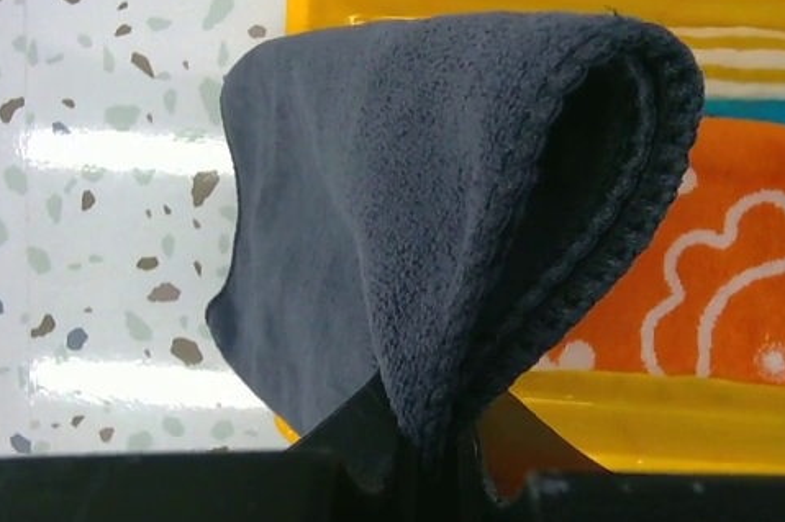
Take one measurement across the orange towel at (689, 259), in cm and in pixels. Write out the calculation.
True size ≈ 12.3 cm
Edges: (677, 373), (706, 118)
Size in pixels = √((706 − 677)² + (373 − 118)²) = 257 px
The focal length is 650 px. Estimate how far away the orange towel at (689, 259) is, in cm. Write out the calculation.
Distance from the camera = focal length × true size / size in pixels = 650 × 12.3 / 257 = 31.1 cm
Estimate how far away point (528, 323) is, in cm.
9.8
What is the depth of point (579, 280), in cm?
10.0
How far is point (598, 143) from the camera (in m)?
0.10
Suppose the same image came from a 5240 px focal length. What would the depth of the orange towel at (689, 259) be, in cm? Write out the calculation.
Distance from the camera = focal length × true size / size in pixels = 5240 × 12.3 / 257 = 250.8 cm
